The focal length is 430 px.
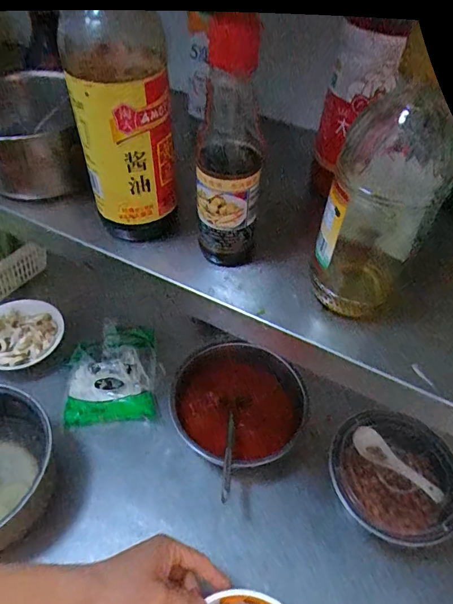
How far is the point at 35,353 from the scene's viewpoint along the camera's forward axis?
691mm

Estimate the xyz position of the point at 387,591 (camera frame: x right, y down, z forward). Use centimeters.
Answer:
(19.6, 35.4, 52.9)

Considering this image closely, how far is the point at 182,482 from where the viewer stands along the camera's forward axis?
0.62 m

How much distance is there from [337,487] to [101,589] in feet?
0.96

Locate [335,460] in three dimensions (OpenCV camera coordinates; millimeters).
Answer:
(142, 206, 564)

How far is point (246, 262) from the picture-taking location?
1.178 ft

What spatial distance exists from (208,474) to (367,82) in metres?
0.53

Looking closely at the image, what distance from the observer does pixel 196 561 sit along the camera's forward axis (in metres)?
0.46

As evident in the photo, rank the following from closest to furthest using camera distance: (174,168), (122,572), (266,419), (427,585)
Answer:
(174,168) → (122,572) → (427,585) → (266,419)

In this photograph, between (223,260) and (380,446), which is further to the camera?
(380,446)

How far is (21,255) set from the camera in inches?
29.35

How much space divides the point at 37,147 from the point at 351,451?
51.6 centimetres

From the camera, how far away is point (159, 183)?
0.34m

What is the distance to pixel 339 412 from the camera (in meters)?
0.62

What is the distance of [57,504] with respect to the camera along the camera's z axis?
0.58 metres

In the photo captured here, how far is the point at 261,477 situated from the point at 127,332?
0.31 m

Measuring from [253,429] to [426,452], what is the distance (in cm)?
23.9

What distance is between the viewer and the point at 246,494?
0.61 m

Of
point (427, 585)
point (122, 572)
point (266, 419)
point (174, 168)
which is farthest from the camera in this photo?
point (266, 419)

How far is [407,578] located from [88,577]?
387 millimetres

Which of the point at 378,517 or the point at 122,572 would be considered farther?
the point at 378,517

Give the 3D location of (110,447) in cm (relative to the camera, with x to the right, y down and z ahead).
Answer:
(-17.2, 21.7, 64.4)

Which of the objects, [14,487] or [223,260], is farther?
[14,487]
